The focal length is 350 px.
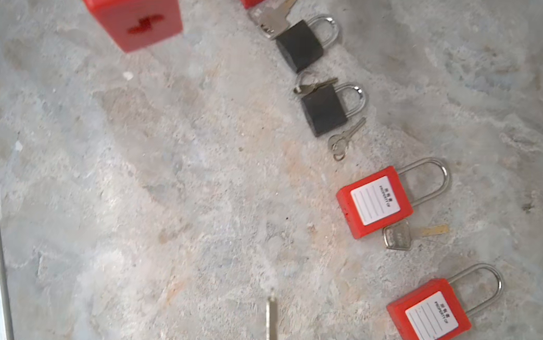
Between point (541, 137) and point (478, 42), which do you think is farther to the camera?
point (478, 42)

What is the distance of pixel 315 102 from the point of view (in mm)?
304

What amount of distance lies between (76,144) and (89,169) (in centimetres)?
2.4

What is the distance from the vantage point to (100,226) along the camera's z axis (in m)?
0.290

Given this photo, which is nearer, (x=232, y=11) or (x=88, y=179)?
(x=88, y=179)

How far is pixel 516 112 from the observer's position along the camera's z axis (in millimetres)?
311

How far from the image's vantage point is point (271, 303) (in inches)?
10.35

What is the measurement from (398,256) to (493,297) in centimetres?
7.9

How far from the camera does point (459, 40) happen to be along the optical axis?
0.329 m

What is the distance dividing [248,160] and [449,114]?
0.567ft

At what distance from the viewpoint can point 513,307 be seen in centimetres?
27.0

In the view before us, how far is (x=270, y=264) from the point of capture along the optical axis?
28.0 centimetres

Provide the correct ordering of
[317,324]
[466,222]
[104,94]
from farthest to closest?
1. [104,94]
2. [466,222]
3. [317,324]

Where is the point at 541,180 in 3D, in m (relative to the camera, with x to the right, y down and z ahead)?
(0.220, 0.011, 0.296)

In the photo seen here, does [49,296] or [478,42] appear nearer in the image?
[49,296]

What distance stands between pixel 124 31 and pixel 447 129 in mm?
281

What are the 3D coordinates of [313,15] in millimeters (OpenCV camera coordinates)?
(35, -120, 337)

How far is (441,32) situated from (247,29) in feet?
0.548

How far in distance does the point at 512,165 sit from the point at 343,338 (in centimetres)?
19.3

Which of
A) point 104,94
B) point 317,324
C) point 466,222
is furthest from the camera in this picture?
point 104,94

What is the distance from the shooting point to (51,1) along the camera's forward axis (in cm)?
34.4

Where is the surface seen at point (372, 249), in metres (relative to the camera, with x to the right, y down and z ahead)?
(0.082, 0.063, 0.282)

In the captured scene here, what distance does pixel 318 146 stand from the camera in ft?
1.003
